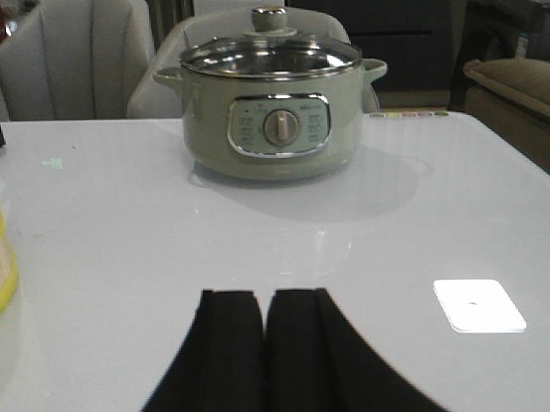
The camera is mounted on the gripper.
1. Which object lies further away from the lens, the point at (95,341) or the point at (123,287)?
point at (123,287)
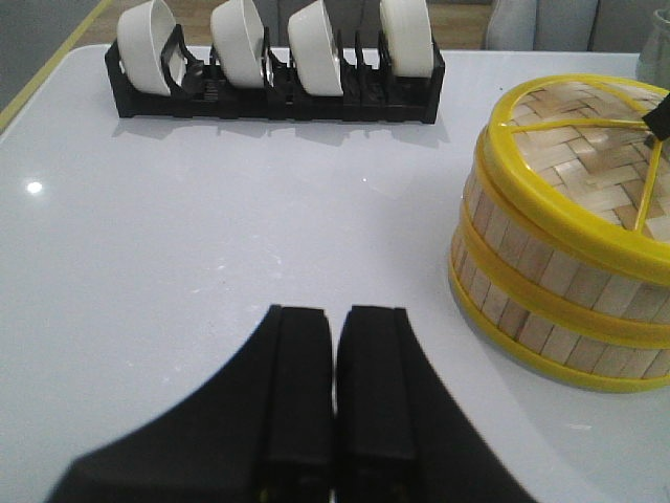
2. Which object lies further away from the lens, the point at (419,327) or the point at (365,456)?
point at (419,327)
